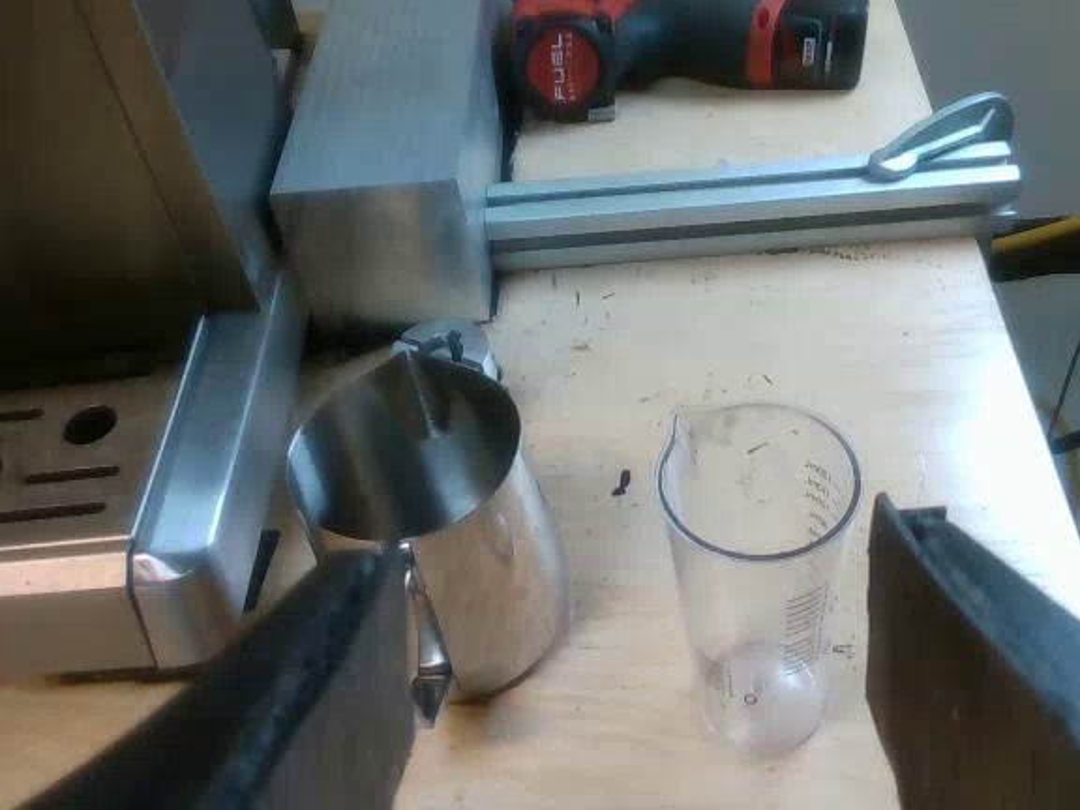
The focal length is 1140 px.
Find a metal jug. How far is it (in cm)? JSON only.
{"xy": [405, 464], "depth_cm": 39.0}
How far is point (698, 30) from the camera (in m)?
0.625
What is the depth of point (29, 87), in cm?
38.5
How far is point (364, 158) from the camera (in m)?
0.479
